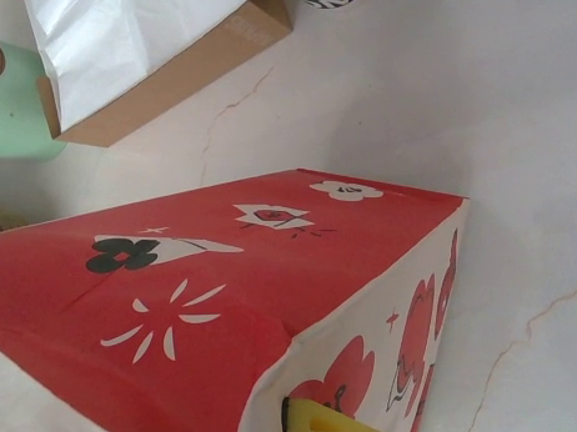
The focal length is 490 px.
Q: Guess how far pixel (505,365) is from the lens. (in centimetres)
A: 29.1 centimetres
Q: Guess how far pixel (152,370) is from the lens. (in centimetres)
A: 7.4 centimetres
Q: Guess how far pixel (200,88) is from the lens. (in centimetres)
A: 39.3 centimetres
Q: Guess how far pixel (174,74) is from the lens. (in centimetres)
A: 36.4 centimetres
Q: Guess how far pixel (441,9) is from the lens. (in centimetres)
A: 31.1 centimetres
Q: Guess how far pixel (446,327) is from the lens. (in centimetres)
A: 30.7 centimetres
